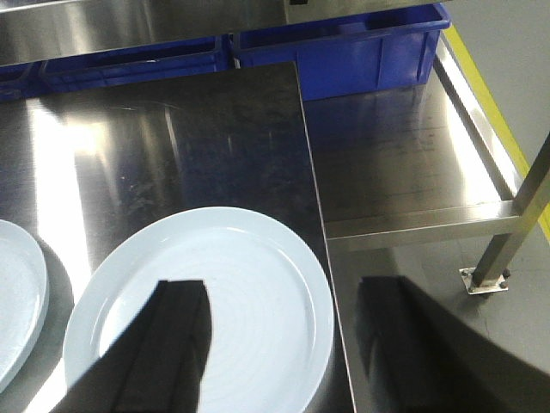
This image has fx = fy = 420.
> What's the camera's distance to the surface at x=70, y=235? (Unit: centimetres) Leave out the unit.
38
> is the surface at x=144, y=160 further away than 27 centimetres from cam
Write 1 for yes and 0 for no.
1
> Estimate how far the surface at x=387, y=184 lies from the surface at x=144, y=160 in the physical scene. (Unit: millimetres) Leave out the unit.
604
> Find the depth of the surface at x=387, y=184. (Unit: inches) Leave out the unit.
36
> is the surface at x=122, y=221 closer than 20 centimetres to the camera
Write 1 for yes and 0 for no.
0
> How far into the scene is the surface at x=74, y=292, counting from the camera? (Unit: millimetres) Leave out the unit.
339
